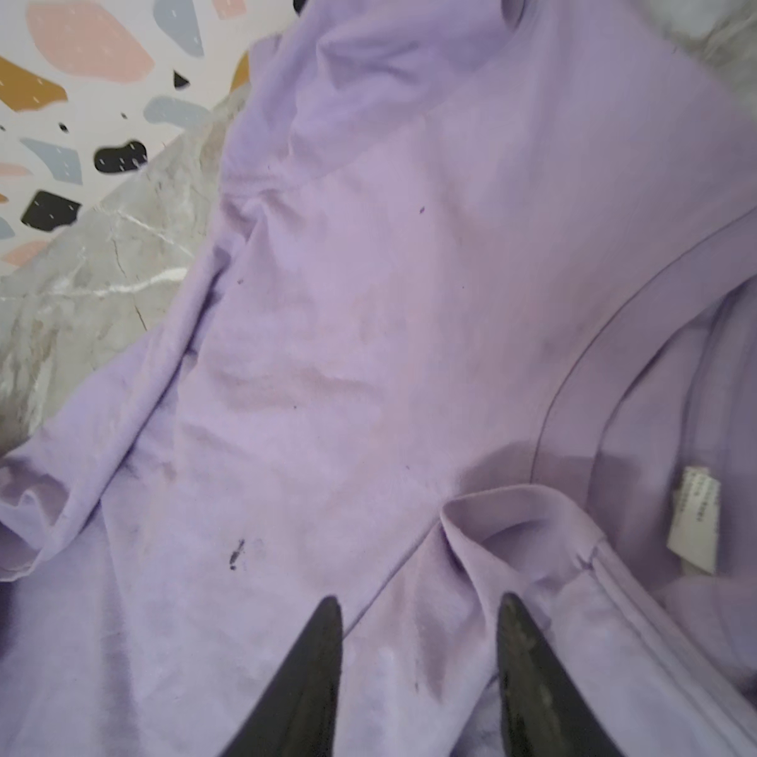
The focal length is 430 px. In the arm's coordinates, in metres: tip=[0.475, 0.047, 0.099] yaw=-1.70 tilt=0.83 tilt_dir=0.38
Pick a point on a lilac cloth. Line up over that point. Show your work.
Lilac cloth: pixel (523, 272)
Going straight down, the gripper lands at: (497, 568)
Error right in the picture ≈ 0.013 m
Error up in the picture ≈ 0.105 m
Picture right, in the arm's axes = (cos(yaw), sin(yaw)) = (cos(-1.70), sin(-1.70)) = (-0.129, -0.992)
Picture up, in the arm's axes = (-sin(yaw), cos(yaw)) = (0.992, -0.129)
Move = error right × picture right + error up × picture up = 0.013 × (-0.129, -0.992) + 0.105 × (0.992, -0.129) = (0.102, -0.026) m
Target = tip + move = (0.475, 0.047) + (0.102, -0.026) = (0.577, 0.021) m
Distance to move = √(0.102² + (-0.026)²) = 0.105 m
Lined up before moving (within 0.02 m)? 0.105 ≥ 0.02, so no
